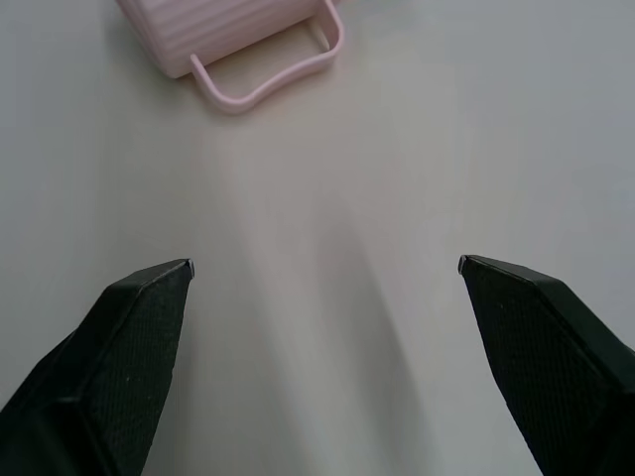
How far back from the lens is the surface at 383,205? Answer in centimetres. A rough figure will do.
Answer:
16 centimetres
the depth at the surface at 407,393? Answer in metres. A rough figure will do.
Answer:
0.13 metres
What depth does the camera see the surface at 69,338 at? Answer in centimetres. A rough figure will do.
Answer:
6 centimetres
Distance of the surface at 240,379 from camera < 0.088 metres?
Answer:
No
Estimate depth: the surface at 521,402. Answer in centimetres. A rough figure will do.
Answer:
7 centimetres
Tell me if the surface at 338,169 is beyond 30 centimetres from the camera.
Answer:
No
